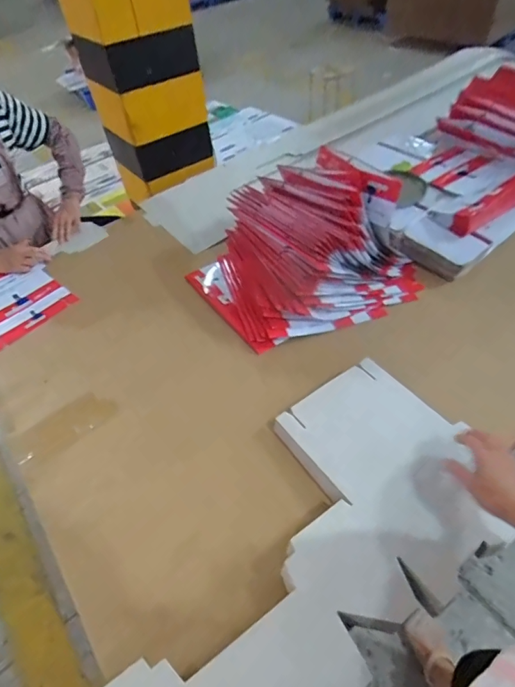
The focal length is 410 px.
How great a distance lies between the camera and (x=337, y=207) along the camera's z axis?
0.930 metres

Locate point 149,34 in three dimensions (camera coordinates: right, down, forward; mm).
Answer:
(-415, -1187, 1592)

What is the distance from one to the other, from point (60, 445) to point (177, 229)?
74.2 centimetres

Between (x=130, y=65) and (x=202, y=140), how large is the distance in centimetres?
44.4

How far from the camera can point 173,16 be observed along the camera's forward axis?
156.7 centimetres

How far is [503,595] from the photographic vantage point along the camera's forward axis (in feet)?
3.703

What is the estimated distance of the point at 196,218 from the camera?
1256mm

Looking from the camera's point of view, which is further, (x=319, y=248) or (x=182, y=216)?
(x=182, y=216)

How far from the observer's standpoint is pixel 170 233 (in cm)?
126.8

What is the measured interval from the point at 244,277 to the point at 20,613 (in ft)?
3.953

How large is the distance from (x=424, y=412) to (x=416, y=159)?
3.057ft

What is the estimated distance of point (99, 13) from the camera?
61.53 inches

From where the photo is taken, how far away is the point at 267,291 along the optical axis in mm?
940

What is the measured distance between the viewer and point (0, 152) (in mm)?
1133

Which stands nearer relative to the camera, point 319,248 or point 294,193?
point 319,248

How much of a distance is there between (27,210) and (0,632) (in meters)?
1.232

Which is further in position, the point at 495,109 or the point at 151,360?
the point at 495,109

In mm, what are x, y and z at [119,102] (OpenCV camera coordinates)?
(-594, -1038, 1781)

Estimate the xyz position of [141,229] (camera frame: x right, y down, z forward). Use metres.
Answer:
(-0.346, -0.341, 1.239)

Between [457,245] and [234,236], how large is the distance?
564 millimetres

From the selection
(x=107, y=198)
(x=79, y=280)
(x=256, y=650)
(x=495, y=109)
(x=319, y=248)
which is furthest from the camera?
(x=107, y=198)

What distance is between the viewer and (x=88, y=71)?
1830mm

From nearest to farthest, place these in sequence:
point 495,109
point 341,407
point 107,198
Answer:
point 341,407, point 495,109, point 107,198
